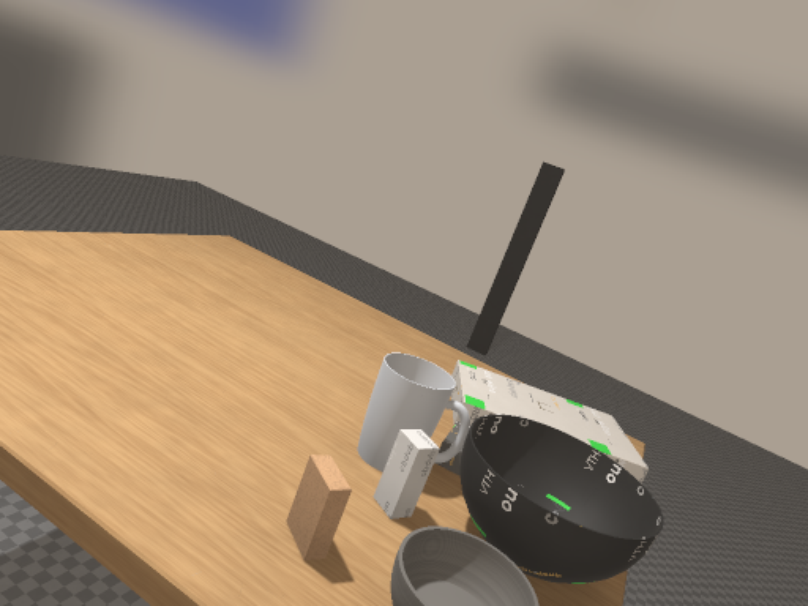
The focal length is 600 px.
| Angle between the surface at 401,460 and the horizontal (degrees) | 90 |
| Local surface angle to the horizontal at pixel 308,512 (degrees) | 90 |
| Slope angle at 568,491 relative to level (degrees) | 59 |
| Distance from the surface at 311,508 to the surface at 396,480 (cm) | 10 |
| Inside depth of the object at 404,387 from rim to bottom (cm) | 10 |
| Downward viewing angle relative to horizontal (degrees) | 14 |
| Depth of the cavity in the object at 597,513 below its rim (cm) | 9 |
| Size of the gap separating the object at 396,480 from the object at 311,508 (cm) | 8 |
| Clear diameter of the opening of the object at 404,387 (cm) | 8 |
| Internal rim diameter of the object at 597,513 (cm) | 18 |
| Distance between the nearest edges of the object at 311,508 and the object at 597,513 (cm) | 12 |
